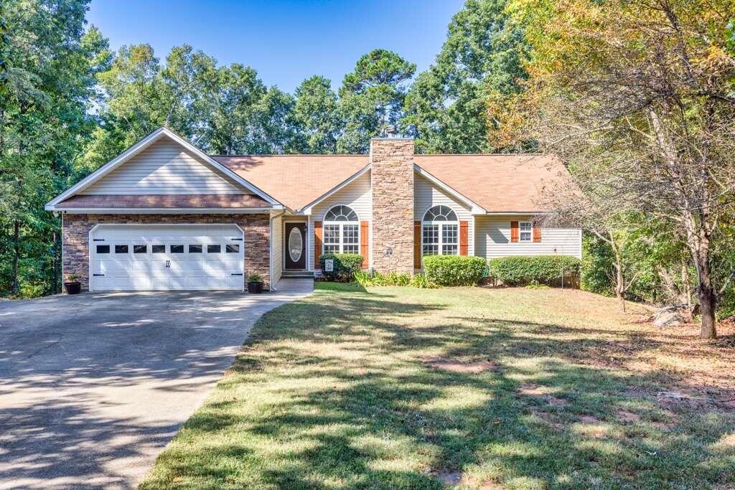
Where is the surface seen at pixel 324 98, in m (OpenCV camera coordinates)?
(-3.34, -11.27, 38.59)

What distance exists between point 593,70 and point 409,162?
31.6 ft

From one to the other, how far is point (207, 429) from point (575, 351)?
5.99 m

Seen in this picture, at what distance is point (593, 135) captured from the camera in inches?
418

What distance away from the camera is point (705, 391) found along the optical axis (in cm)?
612

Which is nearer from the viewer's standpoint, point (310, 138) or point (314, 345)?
point (314, 345)

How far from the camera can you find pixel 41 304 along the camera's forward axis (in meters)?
12.7

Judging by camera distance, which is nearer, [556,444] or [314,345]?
[556,444]

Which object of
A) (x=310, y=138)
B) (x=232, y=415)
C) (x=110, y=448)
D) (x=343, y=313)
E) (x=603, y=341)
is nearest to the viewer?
(x=110, y=448)

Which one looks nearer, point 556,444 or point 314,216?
point 556,444

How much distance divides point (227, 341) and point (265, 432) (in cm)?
416

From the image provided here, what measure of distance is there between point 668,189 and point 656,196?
393mm

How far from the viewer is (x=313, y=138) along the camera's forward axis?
37156mm

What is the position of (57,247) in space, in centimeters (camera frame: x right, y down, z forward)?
(-1378, 13, 2225)

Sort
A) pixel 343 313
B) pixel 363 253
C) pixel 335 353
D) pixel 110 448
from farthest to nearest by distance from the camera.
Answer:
pixel 363 253
pixel 343 313
pixel 335 353
pixel 110 448

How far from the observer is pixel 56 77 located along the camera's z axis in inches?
803

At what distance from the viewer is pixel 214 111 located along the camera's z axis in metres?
34.8

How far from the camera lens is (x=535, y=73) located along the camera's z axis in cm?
1800

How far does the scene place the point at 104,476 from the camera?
3715mm

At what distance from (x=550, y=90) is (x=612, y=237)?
4.62 metres

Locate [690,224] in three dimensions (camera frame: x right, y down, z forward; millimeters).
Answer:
(6324, -393, 9805)

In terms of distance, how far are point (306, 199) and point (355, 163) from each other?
13.9ft

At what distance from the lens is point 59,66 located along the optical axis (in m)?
20.7
